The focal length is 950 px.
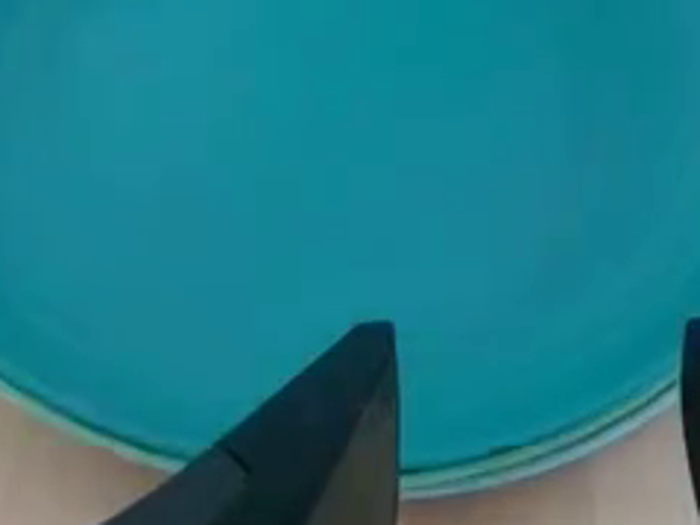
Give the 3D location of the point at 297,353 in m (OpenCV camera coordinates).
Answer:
(-0.011, 0.021, 0.221)

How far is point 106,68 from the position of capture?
25.4cm

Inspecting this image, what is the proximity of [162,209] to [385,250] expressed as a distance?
5.6 cm

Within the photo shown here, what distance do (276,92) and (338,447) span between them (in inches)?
7.56

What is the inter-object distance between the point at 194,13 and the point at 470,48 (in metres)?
0.076

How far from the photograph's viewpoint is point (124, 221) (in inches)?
9.31

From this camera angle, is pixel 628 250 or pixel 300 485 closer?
pixel 300 485

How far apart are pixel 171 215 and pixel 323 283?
41 mm

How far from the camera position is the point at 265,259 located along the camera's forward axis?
235 millimetres

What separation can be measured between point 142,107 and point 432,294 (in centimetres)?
9.0

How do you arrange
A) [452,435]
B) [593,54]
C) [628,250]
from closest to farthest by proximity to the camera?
[452,435] → [628,250] → [593,54]

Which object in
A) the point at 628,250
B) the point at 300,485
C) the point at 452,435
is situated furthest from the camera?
the point at 628,250

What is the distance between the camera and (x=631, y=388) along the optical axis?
0.194 m

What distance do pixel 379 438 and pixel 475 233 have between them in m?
0.154

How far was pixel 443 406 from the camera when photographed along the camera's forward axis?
0.667 ft

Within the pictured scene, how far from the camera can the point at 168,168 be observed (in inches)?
9.63

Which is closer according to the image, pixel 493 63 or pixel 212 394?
pixel 212 394

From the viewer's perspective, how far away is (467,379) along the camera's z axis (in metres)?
0.211

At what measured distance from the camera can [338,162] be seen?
249 millimetres

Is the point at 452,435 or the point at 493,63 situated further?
the point at 493,63

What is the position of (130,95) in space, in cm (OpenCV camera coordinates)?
(-5.6, -4.4, 25.2)

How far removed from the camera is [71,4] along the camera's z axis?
25.5 centimetres

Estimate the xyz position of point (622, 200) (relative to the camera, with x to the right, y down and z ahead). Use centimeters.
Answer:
(6.8, -1.5, 23.3)
